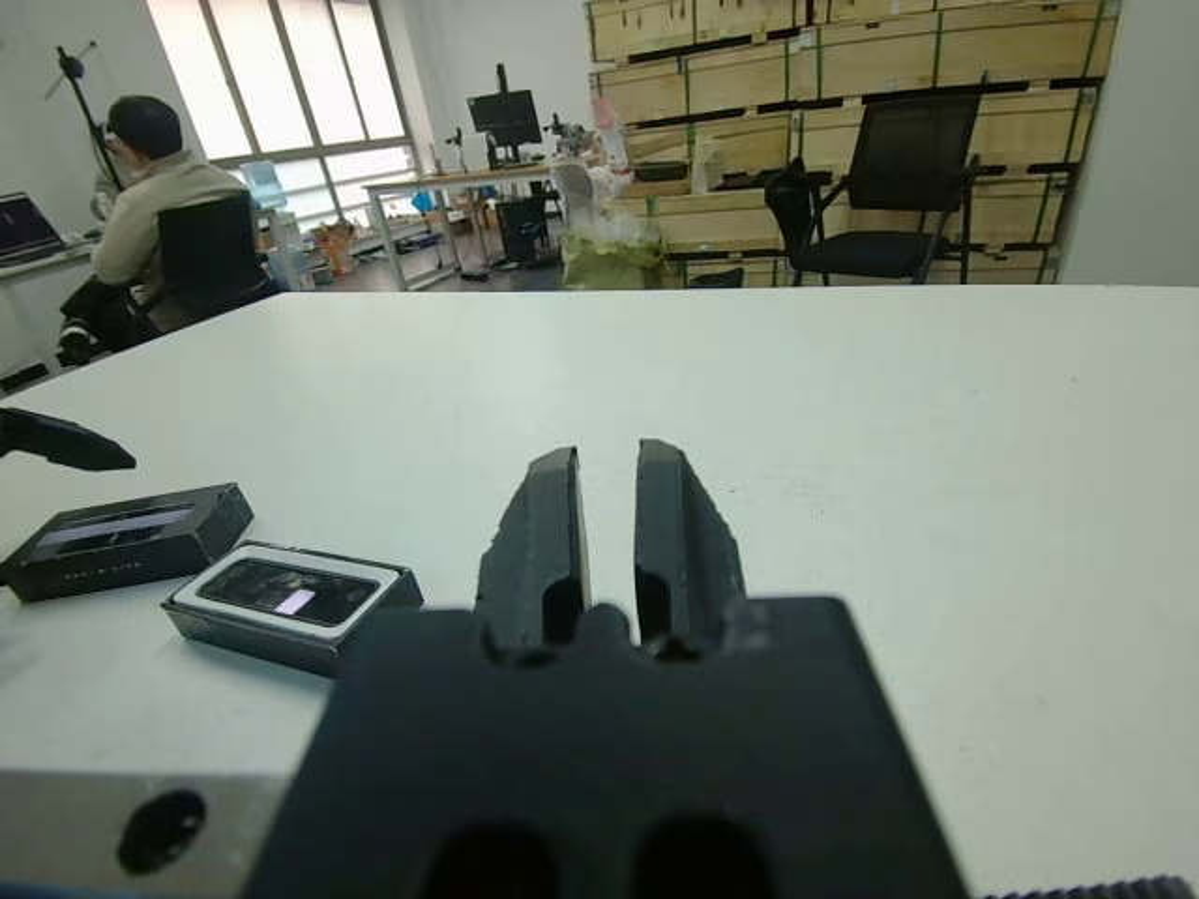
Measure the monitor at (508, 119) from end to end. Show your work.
True size ≈ 41.0 cm
Endpoints: (474, 125), (537, 115)
Apparent size = sqrt((537 - 474)^2 + (125 - 115)^2) = 64 px
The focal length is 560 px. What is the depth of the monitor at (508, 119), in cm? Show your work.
Depth = focal length * true size / apparent size = 560 * 41.0 / 64 = 358.8 cm
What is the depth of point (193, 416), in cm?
52.5
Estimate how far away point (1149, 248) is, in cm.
180.9
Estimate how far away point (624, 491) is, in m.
0.333
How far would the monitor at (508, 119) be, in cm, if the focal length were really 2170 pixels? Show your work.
Depth = focal length * true size / apparent size = 2170 * 41.0 / 64 = 1390.2 cm
